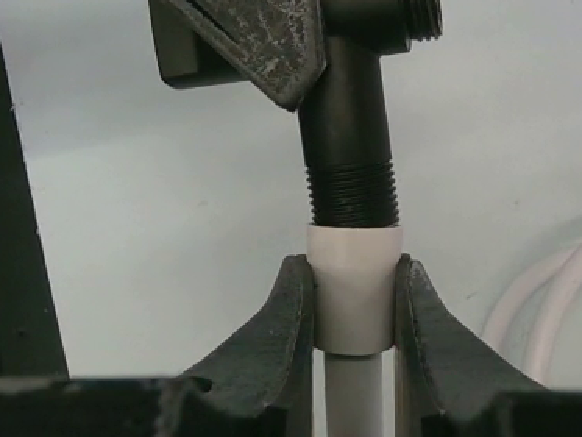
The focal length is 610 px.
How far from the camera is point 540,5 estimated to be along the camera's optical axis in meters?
0.506

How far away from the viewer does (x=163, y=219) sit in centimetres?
38.8

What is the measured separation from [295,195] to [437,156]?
0.106 meters

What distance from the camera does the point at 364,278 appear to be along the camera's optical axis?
0.430 ft

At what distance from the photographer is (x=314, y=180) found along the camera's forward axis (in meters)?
0.133

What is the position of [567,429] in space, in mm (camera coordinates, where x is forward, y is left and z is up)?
(31, -15, -11)

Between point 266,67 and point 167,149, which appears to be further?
point 167,149

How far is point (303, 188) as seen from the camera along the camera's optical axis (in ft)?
1.324

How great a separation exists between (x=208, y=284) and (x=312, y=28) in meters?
0.263

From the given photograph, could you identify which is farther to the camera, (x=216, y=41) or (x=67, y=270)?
(x=67, y=270)

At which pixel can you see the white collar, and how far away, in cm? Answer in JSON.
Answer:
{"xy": [354, 295], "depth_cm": 13.2}

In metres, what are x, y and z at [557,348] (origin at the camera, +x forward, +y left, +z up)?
(0.361, -0.164, -0.081)

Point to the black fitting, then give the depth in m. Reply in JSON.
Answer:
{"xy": [350, 159], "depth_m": 0.129}

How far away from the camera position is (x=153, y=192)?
0.396 metres

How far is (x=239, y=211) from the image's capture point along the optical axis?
1.290ft

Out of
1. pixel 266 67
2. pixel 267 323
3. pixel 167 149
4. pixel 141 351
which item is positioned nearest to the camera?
pixel 267 323

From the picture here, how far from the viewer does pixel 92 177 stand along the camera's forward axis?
0.399m

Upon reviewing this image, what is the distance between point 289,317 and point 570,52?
1.538 feet

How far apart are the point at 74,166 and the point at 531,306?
303 millimetres
